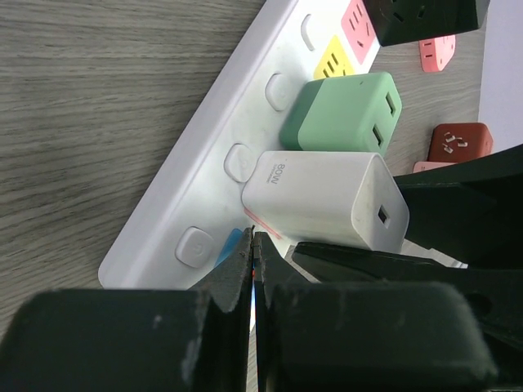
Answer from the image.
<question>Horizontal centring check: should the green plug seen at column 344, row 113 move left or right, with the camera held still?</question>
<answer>Left.</answer>
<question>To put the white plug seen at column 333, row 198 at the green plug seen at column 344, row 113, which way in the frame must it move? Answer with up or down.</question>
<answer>Up.</answer>
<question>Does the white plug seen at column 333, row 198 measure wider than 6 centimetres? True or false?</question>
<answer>False.</answer>
